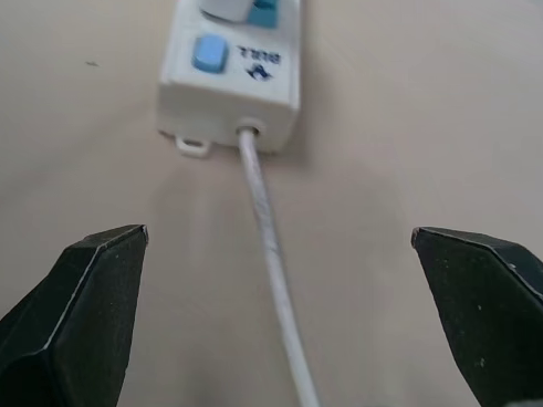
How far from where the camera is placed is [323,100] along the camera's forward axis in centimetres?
23.4

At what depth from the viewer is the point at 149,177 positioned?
188 mm

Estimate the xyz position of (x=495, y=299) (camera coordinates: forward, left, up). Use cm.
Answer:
(7.6, -3.8, -1.6)

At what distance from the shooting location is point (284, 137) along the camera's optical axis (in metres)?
0.195

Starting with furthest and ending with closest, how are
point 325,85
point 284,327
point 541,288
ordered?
point 325,85, point 284,327, point 541,288

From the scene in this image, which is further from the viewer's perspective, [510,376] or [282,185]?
[282,185]

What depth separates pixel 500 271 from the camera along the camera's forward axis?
0.073 metres

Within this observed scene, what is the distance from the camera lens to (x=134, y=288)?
3.76 inches

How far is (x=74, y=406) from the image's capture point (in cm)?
6.1

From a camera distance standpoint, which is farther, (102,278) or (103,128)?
(103,128)

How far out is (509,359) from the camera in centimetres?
7.4

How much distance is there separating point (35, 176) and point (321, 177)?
0.409 feet

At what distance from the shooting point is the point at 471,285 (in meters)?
0.082

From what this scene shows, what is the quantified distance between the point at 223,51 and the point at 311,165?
67 millimetres

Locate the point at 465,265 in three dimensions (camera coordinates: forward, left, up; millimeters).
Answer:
(84, -36, -12)

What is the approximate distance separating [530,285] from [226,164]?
0.492 feet

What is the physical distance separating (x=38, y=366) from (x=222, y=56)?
14.8cm

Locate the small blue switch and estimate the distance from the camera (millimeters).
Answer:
(209, 51), 176 millimeters
